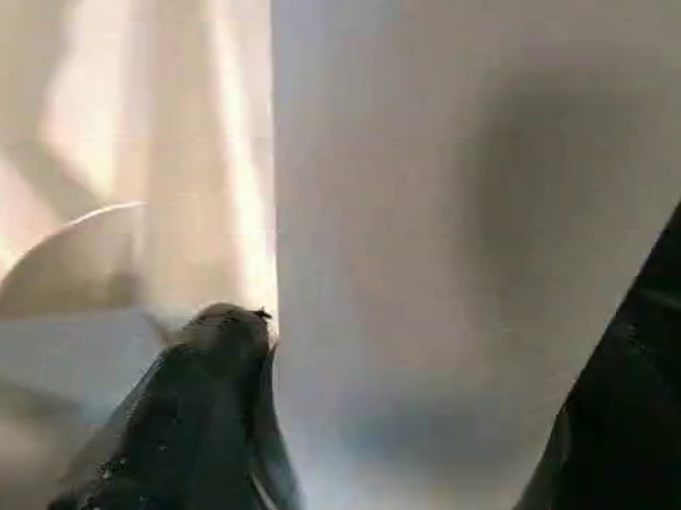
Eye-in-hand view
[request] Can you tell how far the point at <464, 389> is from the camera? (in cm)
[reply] 6.0 cm
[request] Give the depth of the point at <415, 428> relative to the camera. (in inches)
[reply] 2.5 in
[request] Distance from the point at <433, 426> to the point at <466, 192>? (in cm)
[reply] 2.8 cm
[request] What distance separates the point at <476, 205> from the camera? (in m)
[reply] 0.049 m
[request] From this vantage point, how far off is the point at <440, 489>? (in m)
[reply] 0.068 m
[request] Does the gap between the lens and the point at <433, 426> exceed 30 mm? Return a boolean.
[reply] true
